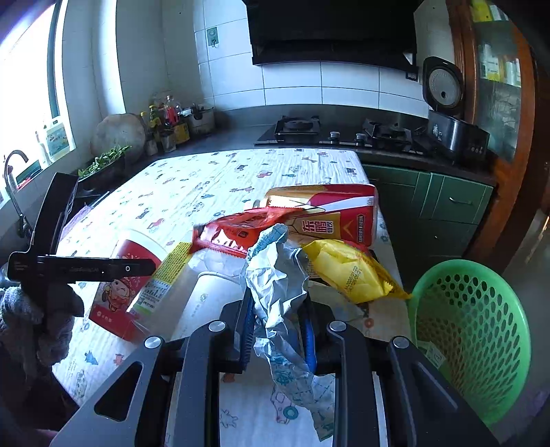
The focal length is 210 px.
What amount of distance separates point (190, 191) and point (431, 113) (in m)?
1.050

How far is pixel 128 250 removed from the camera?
0.195 metres

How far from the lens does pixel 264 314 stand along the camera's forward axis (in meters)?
0.094

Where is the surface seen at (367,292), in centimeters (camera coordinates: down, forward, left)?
(5.0, 16.4, -8.0)

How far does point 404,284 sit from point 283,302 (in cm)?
121.1

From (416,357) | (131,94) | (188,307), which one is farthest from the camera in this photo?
(131,94)

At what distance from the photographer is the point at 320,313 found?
8.8 cm

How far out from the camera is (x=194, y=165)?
627mm

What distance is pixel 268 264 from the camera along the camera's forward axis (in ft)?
0.345

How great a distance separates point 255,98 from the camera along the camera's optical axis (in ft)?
3.463

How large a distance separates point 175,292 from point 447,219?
1019 millimetres

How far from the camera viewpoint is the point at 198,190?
0.467 metres

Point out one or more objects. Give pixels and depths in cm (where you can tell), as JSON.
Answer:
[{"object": "crumpled white paper wrapper", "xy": [278, 275], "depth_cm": 10.0}, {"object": "gas stove", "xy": [299, 127], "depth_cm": 87.0}, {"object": "open rice cooker", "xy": [447, 113]}, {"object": "yellow packet", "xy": [354, 272], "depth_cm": 17.2}, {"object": "green perforated basket", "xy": [471, 337]}]

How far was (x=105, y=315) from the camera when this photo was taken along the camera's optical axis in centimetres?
15.3

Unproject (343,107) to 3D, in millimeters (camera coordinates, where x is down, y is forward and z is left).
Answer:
(-705, 981, -383)

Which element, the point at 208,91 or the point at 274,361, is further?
the point at 208,91

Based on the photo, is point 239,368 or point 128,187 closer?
point 239,368

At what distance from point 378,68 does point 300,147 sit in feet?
2.495
